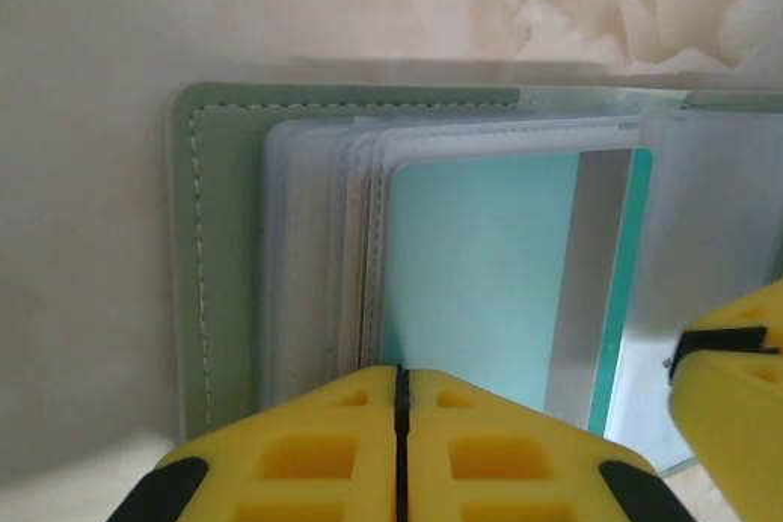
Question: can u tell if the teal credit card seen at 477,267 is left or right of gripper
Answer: Right.

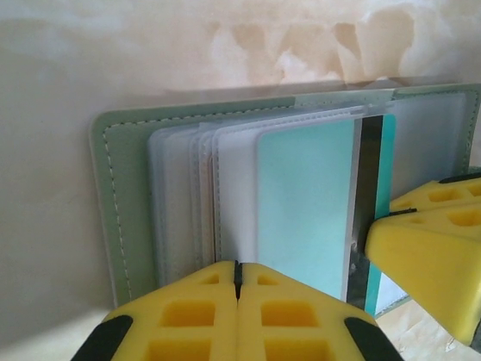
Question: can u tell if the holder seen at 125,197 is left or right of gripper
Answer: Left.

